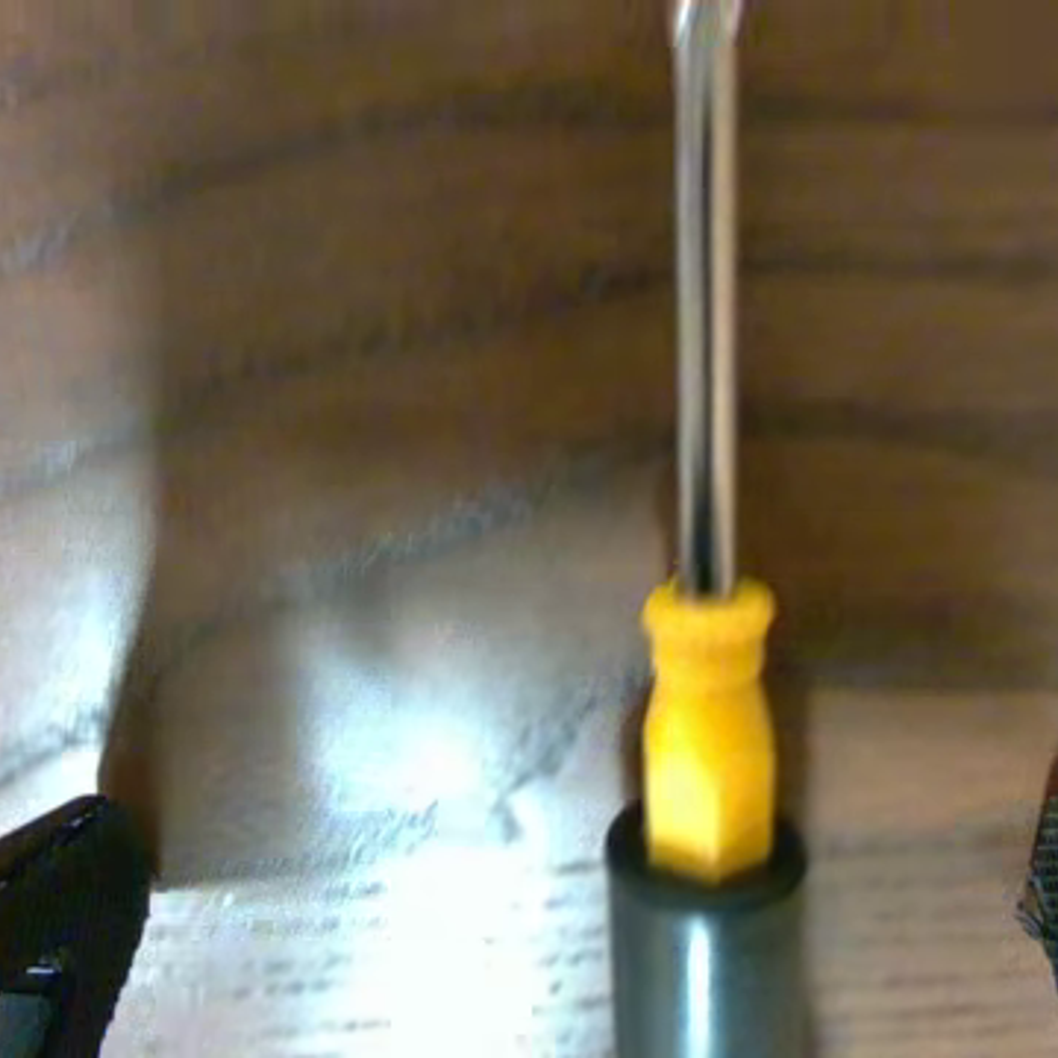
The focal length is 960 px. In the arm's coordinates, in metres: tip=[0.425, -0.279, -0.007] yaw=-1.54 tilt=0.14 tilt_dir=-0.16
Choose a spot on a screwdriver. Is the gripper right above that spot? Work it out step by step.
Screwdriver: pixel (709, 733)
Going straight down, the gripper lands at: (567, 861)
Offset right in the image ≈ 0.012 m
Offset up in the image ≈ 0.021 m
Image right, in the arm's axes = (cos(yaw), sin(yaw)) = (cos(-1.54), sin(-1.54)) = (0.031, -1.000)
Image up, in the arm's axes = (-sin(yaw), cos(yaw)) = (1.000, 0.031)
Move = offset right × image right + offset up × image up = 0.012 × (0.031, -1.000) + 0.021 × (1.000, 0.031) = (0.021, -0.011) m
Target = tip + move = (0.425, -0.279) + (0.021, -0.011) = (0.446, -0.290) m
Length of the move = √(0.021² + (-0.011)²) = 0.024 m
Lined up (within 0.02 m)? 0.024 ≥ 0.02, so no
